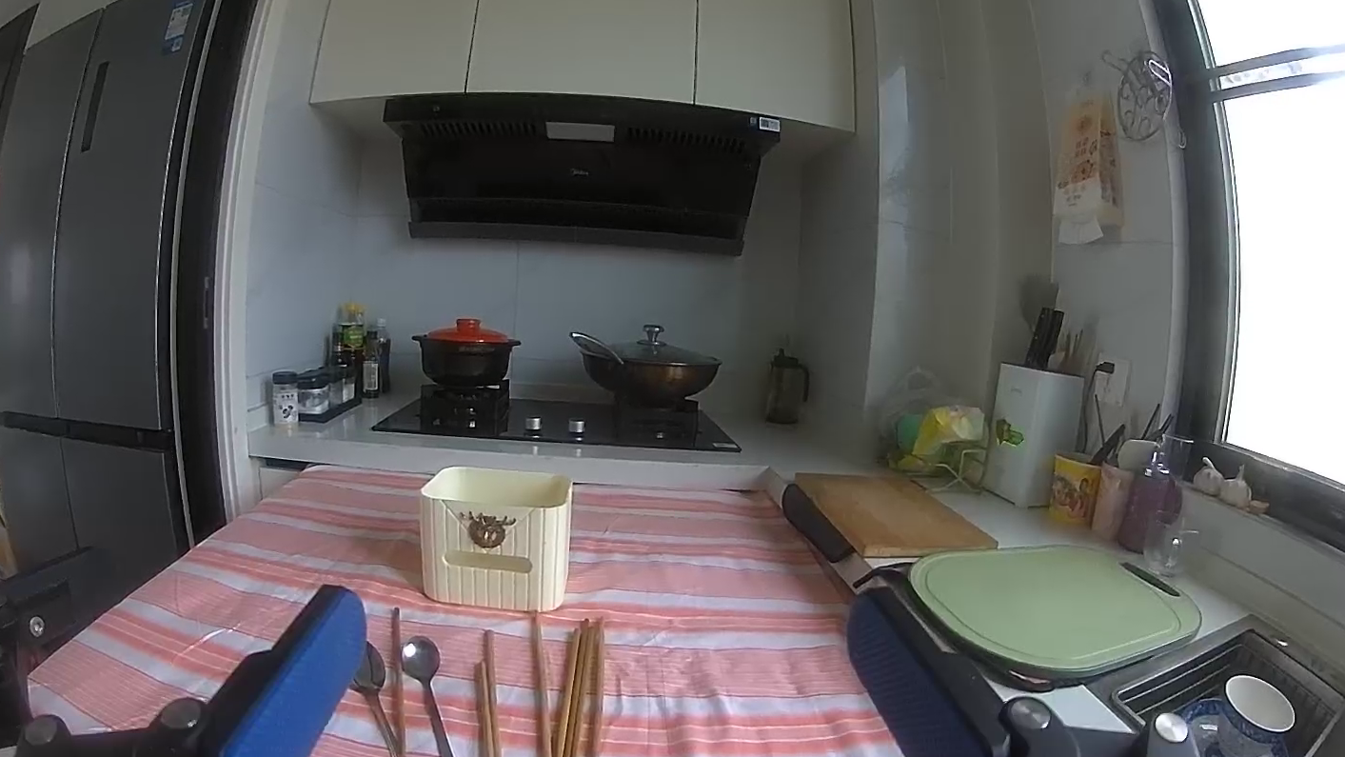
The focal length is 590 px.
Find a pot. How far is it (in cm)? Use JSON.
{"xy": [653, 372], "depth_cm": 122.3}
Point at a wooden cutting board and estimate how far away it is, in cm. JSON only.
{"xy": [880, 514], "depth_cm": 75.6}
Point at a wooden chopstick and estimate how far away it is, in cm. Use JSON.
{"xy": [484, 716], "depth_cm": 43.3}
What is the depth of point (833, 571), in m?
0.76
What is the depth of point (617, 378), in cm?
125.6
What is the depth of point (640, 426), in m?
1.30
